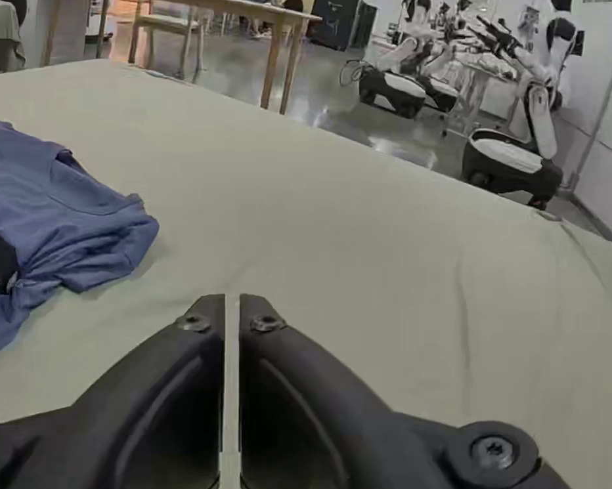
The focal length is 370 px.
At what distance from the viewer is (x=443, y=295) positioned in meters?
0.531

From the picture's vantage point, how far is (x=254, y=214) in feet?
1.845

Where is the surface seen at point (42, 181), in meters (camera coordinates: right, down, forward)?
(-0.366, -0.070, 0.427)

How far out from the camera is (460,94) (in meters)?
4.147

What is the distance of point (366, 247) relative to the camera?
578 millimetres

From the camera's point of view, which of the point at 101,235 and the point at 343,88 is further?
the point at 343,88

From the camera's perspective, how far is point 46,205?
0.393 m

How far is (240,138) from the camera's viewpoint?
2.638 ft

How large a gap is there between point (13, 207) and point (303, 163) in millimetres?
569

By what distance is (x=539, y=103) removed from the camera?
6.709 ft

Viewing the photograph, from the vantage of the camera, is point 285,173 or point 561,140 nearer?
point 285,173

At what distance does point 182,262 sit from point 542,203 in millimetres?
2488

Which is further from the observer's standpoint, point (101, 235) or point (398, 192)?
point (398, 192)

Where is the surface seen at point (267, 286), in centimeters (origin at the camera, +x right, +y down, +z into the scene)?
(-4.4, 5.0, 44.2)

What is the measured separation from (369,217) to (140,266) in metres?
0.408

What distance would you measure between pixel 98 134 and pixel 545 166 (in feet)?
8.153

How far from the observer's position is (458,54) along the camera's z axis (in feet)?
13.011

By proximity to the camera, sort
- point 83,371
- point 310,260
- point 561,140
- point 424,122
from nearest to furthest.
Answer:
point 83,371
point 310,260
point 561,140
point 424,122

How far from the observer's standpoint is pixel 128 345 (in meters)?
0.311

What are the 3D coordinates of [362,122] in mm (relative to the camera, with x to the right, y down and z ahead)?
(502, -1004, 3022)

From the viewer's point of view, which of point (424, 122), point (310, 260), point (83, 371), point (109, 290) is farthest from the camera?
point (424, 122)

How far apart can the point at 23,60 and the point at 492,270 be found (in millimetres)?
2226

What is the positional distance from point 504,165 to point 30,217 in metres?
2.435
